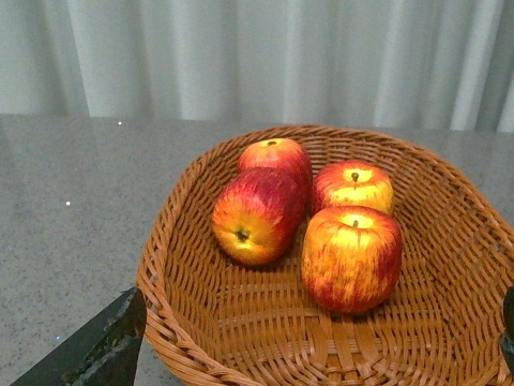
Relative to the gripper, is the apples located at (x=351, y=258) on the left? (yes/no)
no
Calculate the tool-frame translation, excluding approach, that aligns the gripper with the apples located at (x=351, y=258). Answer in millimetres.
35 millimetres right, 87 millimetres down
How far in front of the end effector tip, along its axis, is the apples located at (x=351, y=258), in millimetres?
roughly 128 millimetres
